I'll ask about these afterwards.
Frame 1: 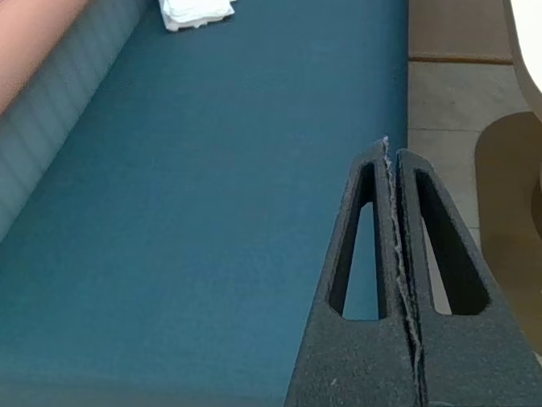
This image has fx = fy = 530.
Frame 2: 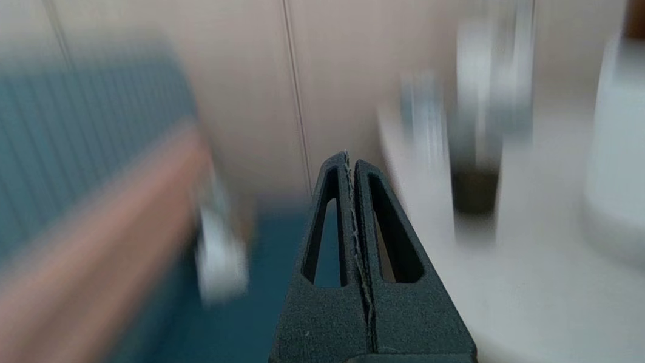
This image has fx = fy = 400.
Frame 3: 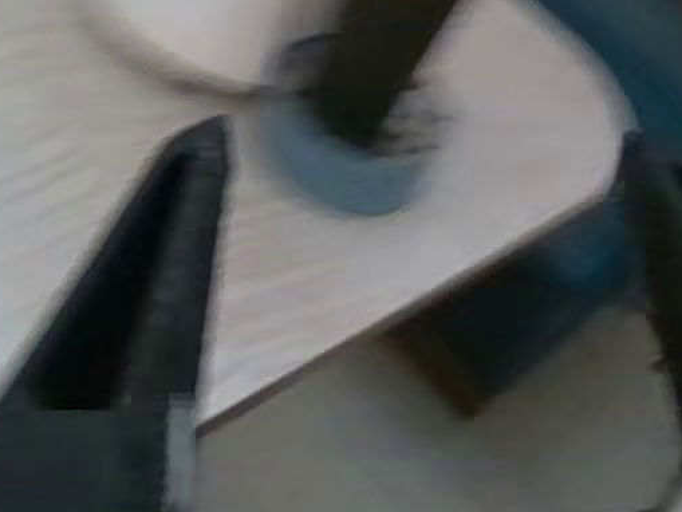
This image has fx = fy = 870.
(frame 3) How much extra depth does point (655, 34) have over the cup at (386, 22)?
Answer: 96.3 cm
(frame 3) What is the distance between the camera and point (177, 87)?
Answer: 58.1 cm
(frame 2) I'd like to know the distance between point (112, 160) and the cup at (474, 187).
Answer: 75.1 cm
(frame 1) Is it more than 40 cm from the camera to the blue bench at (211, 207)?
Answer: Yes
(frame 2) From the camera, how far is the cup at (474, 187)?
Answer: 57.5 cm
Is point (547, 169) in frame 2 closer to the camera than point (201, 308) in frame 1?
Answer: No
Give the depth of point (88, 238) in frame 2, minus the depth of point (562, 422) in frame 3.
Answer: -77.8 cm
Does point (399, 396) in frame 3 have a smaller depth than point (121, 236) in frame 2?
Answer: No
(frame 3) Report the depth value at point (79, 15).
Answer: 59.7 cm
